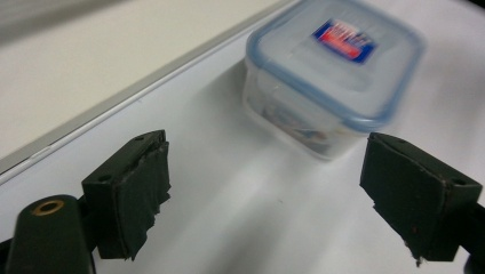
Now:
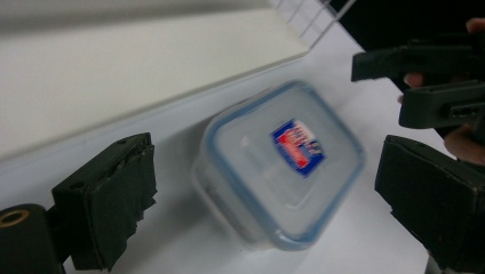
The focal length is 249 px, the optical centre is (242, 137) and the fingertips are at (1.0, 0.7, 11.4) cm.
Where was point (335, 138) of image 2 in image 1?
[383, 27]
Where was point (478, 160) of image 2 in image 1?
out of view
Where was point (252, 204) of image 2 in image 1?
[315, 95]
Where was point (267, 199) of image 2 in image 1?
[328, 88]
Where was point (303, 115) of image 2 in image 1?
[339, 15]
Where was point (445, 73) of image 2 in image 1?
out of view
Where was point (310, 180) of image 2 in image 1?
[369, 67]
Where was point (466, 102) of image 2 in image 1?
out of view
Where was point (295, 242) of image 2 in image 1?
[373, 120]
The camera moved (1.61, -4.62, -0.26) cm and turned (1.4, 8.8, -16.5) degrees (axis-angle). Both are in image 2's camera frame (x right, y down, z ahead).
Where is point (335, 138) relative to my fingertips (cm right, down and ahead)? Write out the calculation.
Same point in image 1: (383, 27)
Lens distortion: small
Without the rotation = (383, 27) rotated by (-1.4, -8.8, 16.5) degrees = (357, 78)
Shift in y = 78 - 138 = -60 px
Pixels from centre = 78 - 137 = -59 px
Depth = (focal length * move down - pixels from centre * move ahead) / shift = (249 * (-4.62) - (-59) * (-0.26)) / (-60) = (-1150.38 - 15.34) / (-60) = -1165.72 / (-60) = 19.4 cm
Right of the camera = (x - centre x) * depth / focal length = (335 - 242) * 19.4 / 249 = 7.2 cm
Down from the camera = (y - centre y) * depth / focal length = (138 - 137) * 19.4 / 249 = 0.1 cm
From the fingertips = (right, down, depth) - fingertips = (7.2, 0.1, 19.4) - (1.0, 0.7, 11.4) = (6.2, -0.6, 8.0) cm
Between the fingers? no
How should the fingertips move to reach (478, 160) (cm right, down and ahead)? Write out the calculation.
Same point in image 1: out of view, so can't triangulate
Depth by eye ≈ 19.8 cm
Right of the camera ≈ 18.9 cm
Down from the camera ≈ 1.9 cm
From the fingertips = (right, down, depth) - fingertips = (18.9, 1.9, 19.8) - (1.0, 0.7, 11.4) = (17.9, 1.2, 8.4) cm
Between the fingers? no
